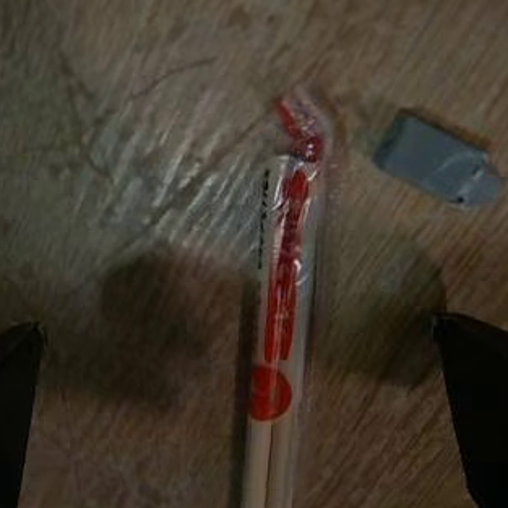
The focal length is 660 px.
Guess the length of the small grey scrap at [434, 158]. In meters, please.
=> Looks like 0.019m.
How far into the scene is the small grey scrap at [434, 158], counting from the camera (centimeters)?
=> It's about 10.2cm away.
